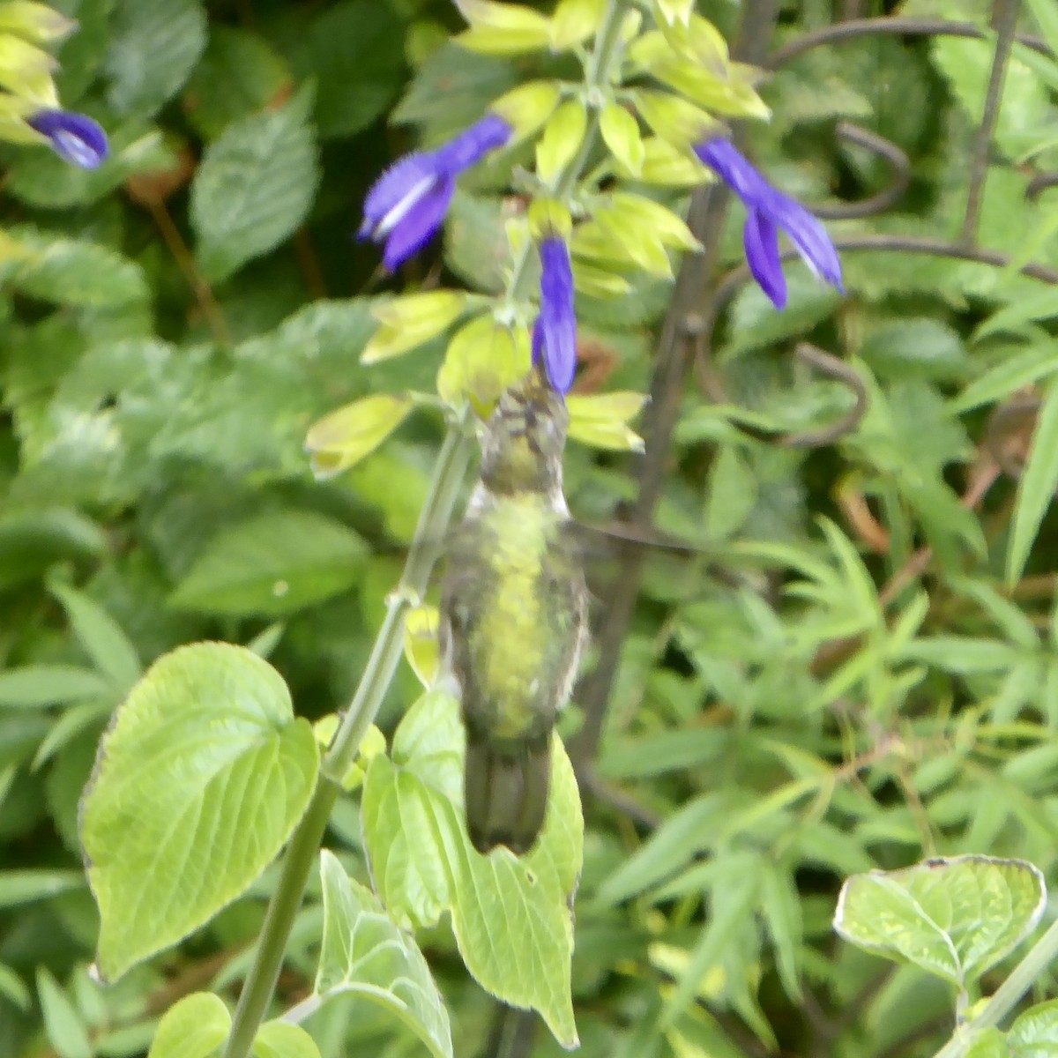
Seen from the camera, the spot at (x=483, y=819) lies at a depth of thirty centimetres.
Relative to the camera, the green leaf near (x=471, y=882) sits at a depth of thirty-one centimetres.
Along the camera's viewing axis, the purple flower near (x=771, y=222) is thirty-two centimetres out.
The distance from the camera to the hummingbird is thirty-three centimetres.
The camera is separated from the spot at (x=234, y=830) by twenty-nine centimetres.
Measured from the camera, the spot at (x=264, y=685) is thirty-one centimetres away.
